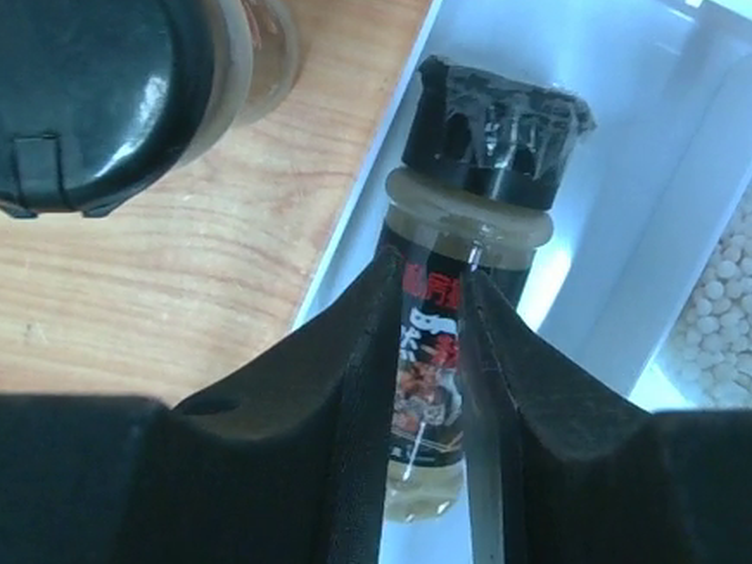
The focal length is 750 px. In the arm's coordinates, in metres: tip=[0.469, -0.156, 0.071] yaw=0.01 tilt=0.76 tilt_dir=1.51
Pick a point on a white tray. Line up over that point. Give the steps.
White tray: at (737, 96)
Where the gripper would land: (422, 271)
Error right in the image ≈ 0.078 m
Error up in the image ≈ 0.038 m
Image right, in the arm's axes = (cos(yaw), sin(yaw)) = (cos(0.01), sin(0.01)) = (1.000, 0.010)
Image up, in the arm's axes = (-sin(yaw), cos(yaw)) = (-0.010, 1.000)
Move = error right × image right + error up × image up = 0.078 × (1.000, 0.010) + 0.038 × (-0.010, 1.000) = (0.078, 0.039) m
Goal = tip + move = (0.469, -0.156) + (0.078, 0.039) = (0.547, -0.117) m
Length of the move = √(0.078² + 0.039²) = 0.087 m
Lined up before moving (within 0.02 m)? 0.087 ≥ 0.02, so no
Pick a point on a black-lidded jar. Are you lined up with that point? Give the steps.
Black-lidded jar: at (498, 128)
Where the gripper would land: (422, 271)
Error right in the image ≈ 0.015 m
Error up in the image ≈ 0.030 m
Image right, in the arm's axes = (cos(yaw), sin(yaw)) = (cos(0.01), sin(0.01)) = (1.000, 0.010)
Image up, in the arm's axes = (-sin(yaw), cos(yaw)) = (-0.010, 1.000)
Move = error right × image right + error up × image up = 0.015 × (1.000, 0.010) + 0.030 × (-0.010, 1.000) = (0.015, 0.030) m
Goal = tip + move = (0.469, -0.156) + (0.015, 0.030) = (0.484, -0.126) m
Length of the move = √(0.015² + 0.030²) = 0.034 m
Lined up (within 0.02 m)? 0.034 ≥ 0.02, so no
